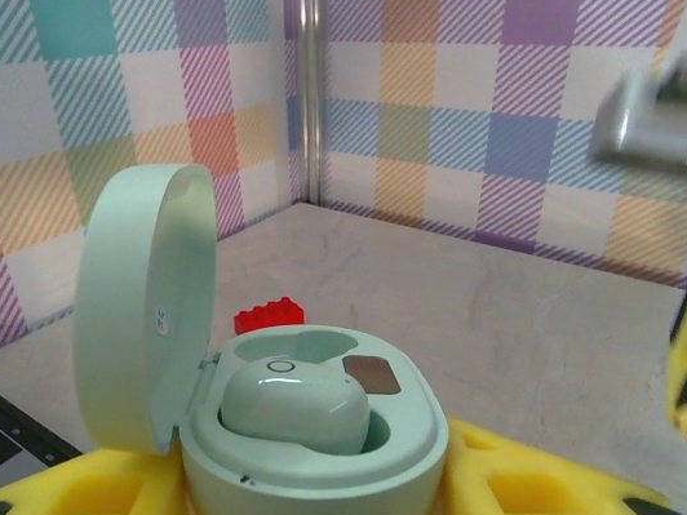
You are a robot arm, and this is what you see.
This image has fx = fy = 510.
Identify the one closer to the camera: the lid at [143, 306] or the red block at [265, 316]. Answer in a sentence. Between the lid at [143, 306] and the red block at [265, 316], the one more in the foreground is the lid.
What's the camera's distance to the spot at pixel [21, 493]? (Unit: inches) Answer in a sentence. The spot at pixel [21, 493] has a depth from the camera of 2.3 inches.
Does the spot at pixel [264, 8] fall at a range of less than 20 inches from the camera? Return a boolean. False
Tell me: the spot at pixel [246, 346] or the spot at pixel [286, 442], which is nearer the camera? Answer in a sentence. When the spot at pixel [246, 346] and the spot at pixel [286, 442] are compared by distance to the camera, the closer is the spot at pixel [286, 442].
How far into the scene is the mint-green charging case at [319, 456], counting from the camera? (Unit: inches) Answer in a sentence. The mint-green charging case at [319, 456] sits 2.4 inches from the camera.
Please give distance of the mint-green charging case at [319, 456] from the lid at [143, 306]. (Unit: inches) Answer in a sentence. Measured in 3D, the distance from the mint-green charging case at [319, 456] to the lid at [143, 306] is 1.1 inches.
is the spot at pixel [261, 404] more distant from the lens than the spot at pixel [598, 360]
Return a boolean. False
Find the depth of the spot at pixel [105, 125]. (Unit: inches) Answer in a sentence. The spot at pixel [105, 125] appears at a camera distance of 21.6 inches.
